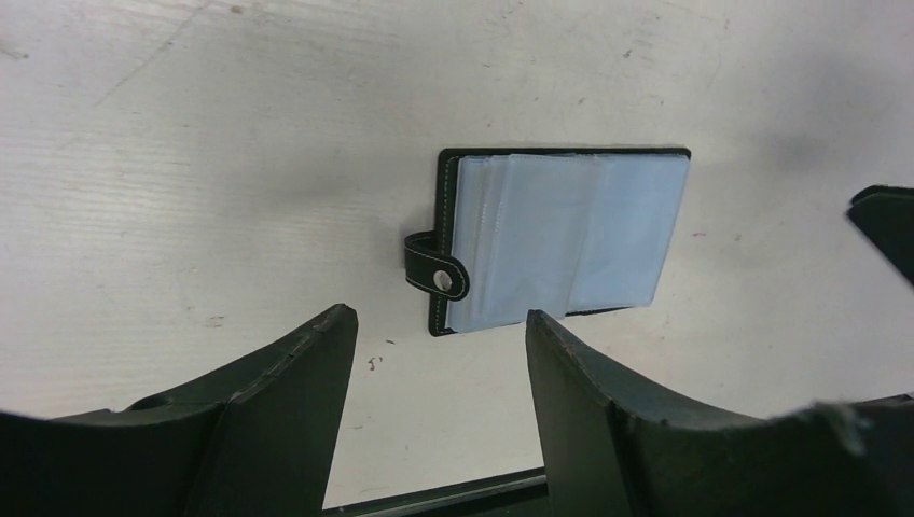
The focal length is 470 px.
Depth of the short strap at column 435, row 271 from the viewer? No need to be exact.

212 millimetres

The card holder is how far from the camera? No need to be exact.

253 millimetres

longest dimension the short strap at column 435, row 271
No need to be exact.

39 millimetres

how far is the short strap at column 435, row 271 from the card holder at column 546, row 241 in real life
No need to be exact.

73 millimetres

